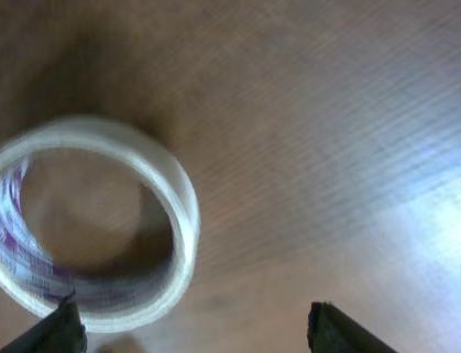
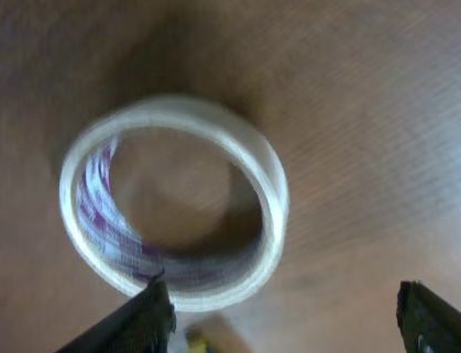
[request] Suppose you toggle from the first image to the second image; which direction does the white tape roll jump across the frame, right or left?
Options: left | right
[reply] right
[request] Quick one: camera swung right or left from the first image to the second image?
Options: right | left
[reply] left
